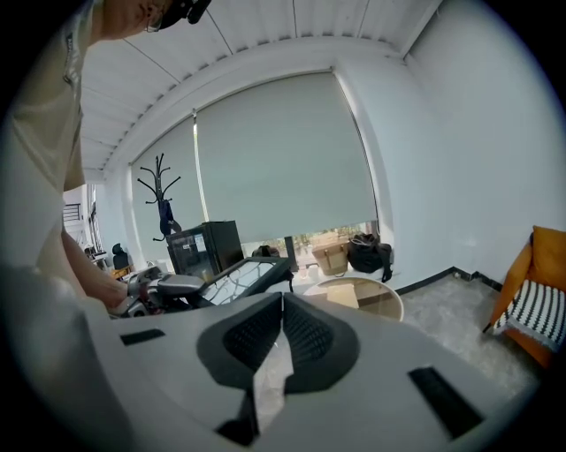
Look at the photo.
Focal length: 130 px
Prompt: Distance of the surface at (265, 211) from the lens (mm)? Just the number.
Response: 1247

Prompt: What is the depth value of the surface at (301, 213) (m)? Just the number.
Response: 1.205

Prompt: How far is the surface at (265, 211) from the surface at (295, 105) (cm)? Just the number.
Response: 114.8

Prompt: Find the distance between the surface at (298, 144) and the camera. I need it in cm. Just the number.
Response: 114.3

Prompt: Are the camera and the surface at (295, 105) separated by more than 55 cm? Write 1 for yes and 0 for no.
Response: 1

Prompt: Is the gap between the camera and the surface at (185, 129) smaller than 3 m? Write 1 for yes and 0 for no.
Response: 1

